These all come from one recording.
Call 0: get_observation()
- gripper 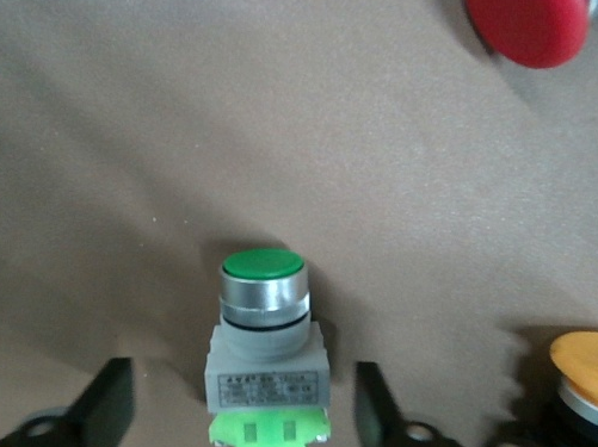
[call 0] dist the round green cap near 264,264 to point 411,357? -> 69 millimetres.
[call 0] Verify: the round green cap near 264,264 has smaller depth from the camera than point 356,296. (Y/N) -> Y.
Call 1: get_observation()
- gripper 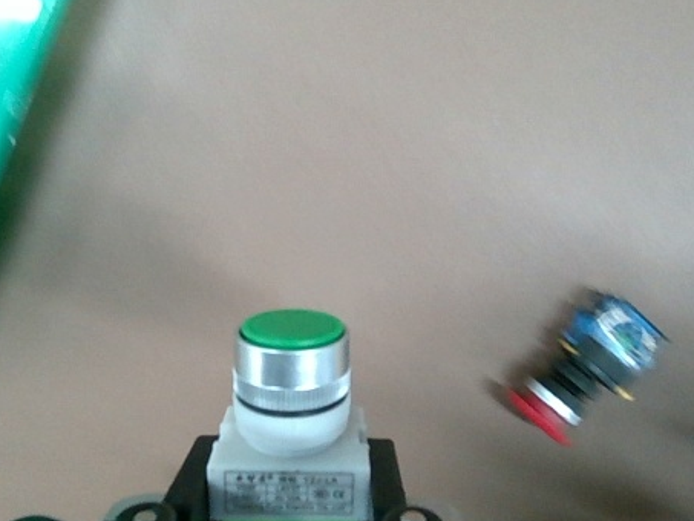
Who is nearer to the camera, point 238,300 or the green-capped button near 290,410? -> The green-capped button near 290,410.
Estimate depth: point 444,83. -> 305 millimetres.
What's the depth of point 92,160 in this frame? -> 305 millimetres.
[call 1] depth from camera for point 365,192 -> 312 millimetres.
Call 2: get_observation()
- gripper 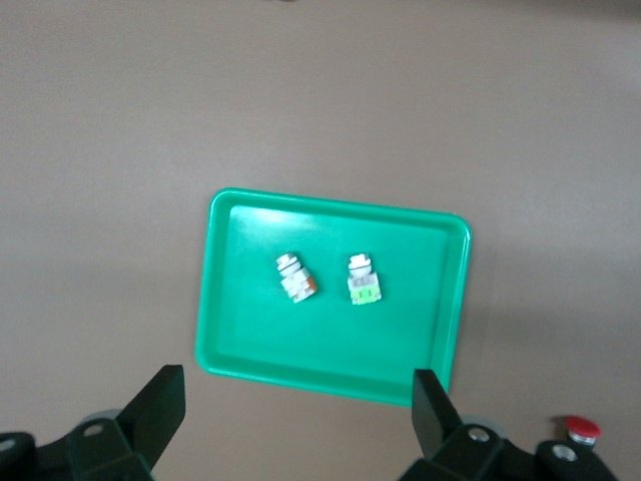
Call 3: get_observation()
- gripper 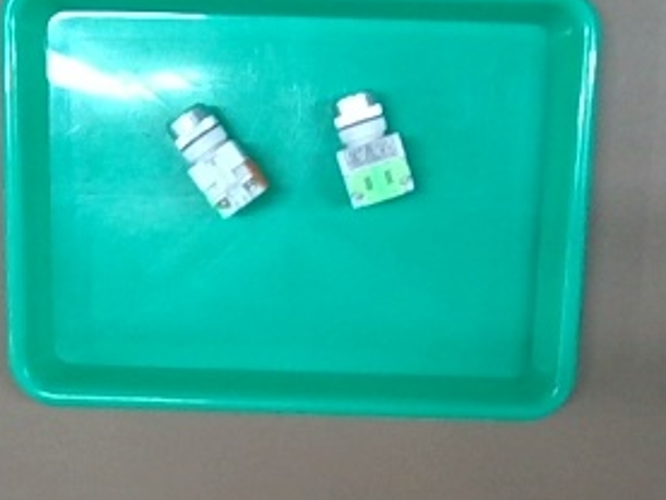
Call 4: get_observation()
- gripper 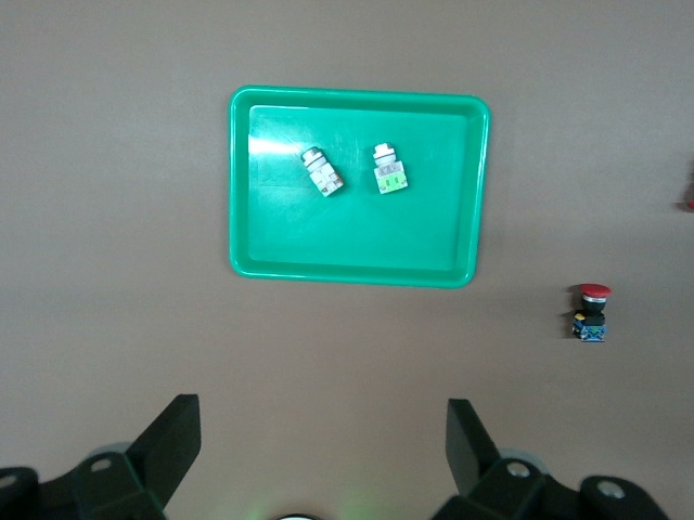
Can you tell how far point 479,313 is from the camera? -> 614 millimetres.
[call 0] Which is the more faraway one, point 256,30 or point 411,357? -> Point 411,357.
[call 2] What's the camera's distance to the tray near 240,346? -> 543 millimetres.
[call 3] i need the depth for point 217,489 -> 586 millimetres.
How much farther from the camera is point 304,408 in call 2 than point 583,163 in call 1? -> 228 millimetres.
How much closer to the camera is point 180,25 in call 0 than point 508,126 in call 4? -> 430 millimetres.
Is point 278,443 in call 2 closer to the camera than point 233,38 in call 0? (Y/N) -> N.
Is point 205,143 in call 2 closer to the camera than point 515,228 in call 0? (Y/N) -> N.
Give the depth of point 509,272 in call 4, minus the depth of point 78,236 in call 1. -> 290 millimetres.
